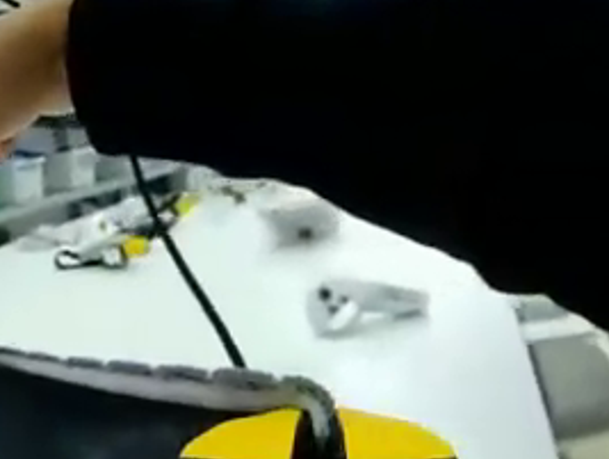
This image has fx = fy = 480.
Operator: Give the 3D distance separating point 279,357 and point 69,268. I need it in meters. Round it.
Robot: 0.59
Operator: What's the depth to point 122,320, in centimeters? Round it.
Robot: 60
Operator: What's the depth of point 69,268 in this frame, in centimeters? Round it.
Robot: 87
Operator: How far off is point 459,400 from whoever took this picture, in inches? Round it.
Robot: 14
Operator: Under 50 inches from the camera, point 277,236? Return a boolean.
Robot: True
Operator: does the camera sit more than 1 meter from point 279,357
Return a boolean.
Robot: False
